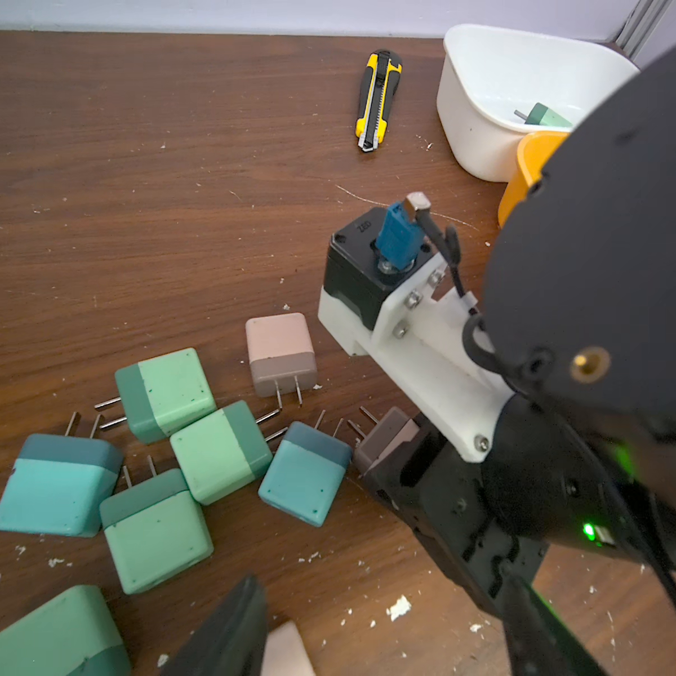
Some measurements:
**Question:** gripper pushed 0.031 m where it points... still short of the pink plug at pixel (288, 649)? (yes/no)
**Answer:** yes

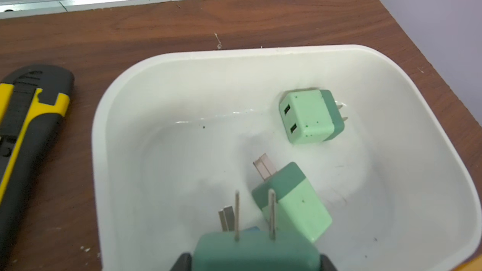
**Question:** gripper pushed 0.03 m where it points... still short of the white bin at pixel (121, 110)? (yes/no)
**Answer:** yes

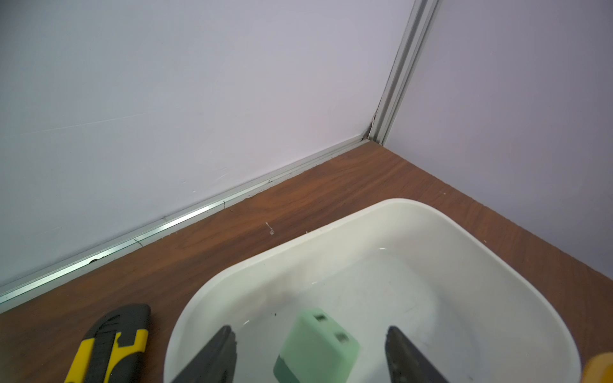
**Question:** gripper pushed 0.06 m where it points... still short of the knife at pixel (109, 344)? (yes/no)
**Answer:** no

